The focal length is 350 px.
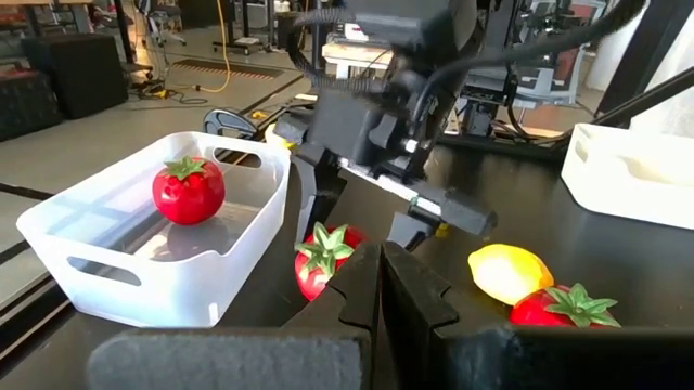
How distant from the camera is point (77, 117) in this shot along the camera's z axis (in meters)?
2.927

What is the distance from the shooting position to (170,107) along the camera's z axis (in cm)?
329.0

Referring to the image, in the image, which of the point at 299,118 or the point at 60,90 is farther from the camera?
the point at 60,90

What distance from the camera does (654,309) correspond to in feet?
1.052

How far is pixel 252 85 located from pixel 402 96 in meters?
4.183

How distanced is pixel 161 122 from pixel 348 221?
10.136 ft

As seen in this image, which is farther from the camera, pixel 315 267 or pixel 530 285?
pixel 530 285

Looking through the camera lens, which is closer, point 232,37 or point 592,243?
point 592,243

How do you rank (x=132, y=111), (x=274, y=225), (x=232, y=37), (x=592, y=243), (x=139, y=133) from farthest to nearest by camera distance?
1. (x=232, y=37)
2. (x=132, y=111)
3. (x=139, y=133)
4. (x=592, y=243)
5. (x=274, y=225)

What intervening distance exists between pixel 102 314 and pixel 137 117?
10.944ft

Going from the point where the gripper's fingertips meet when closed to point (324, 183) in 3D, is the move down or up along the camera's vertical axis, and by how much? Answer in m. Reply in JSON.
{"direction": "up", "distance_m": 0.030}

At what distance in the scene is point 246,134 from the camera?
56.5 centimetres

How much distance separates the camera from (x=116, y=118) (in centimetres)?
298.7

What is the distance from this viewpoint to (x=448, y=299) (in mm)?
68

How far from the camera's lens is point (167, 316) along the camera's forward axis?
0.813 ft

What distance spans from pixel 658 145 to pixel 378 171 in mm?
520

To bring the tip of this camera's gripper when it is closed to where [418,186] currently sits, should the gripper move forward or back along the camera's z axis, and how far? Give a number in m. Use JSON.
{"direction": "forward", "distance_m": 0.126}

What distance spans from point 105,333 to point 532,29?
212.9cm

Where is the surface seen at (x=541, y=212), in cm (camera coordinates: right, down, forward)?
(25.0, 2.0, 45.4)

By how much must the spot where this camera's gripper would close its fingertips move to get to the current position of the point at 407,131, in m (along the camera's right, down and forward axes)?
(0.025, -0.059, 0.104)

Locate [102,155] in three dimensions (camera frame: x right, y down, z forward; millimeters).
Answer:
(-1698, -292, 2394)

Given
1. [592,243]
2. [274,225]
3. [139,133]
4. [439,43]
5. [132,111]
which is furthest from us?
[132,111]

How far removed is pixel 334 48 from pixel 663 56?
3.364 m

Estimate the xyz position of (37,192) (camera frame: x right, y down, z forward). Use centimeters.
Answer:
(-175.8, -3.1, 195.9)

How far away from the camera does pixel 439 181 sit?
0.508 m

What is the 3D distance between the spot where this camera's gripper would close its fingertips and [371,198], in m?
0.345

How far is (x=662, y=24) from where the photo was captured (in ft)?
10.493
